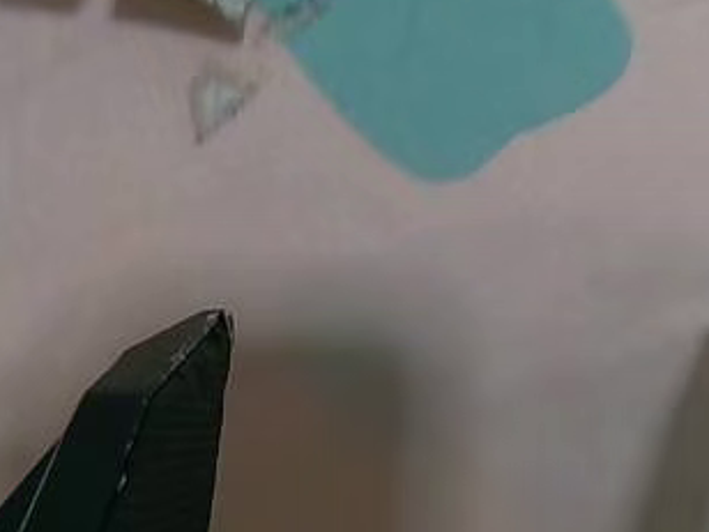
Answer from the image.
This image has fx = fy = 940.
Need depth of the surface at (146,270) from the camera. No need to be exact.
12 centimetres.
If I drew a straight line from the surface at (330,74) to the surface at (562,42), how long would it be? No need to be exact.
4 centimetres.
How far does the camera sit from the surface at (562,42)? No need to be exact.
14 centimetres.
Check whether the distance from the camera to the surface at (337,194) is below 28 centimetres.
Yes.
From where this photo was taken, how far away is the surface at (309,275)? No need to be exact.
12 centimetres.
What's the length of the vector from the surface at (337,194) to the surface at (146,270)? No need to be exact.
3 centimetres.
